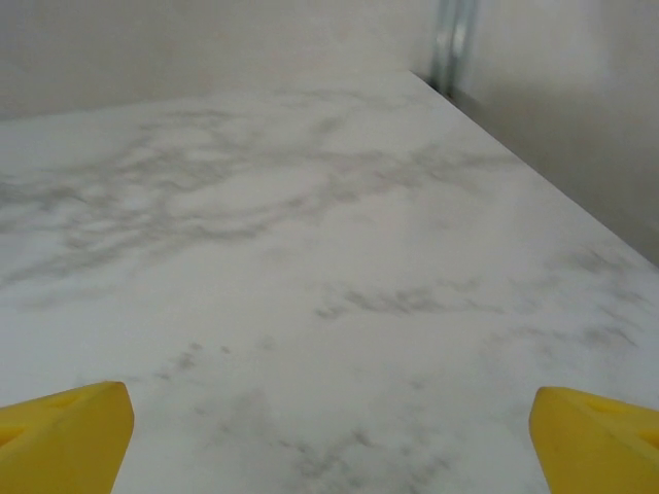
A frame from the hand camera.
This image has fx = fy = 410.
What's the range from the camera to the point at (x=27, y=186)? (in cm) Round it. Approximately 32 cm
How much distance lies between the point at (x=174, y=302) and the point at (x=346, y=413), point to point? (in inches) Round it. Approximately 5 in
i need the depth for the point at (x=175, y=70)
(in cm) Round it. Approximately 43 cm
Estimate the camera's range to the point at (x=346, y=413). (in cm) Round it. Approximately 18 cm
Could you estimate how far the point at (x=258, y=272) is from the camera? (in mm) Approximately 242 mm
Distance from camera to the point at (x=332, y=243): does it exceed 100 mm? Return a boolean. True
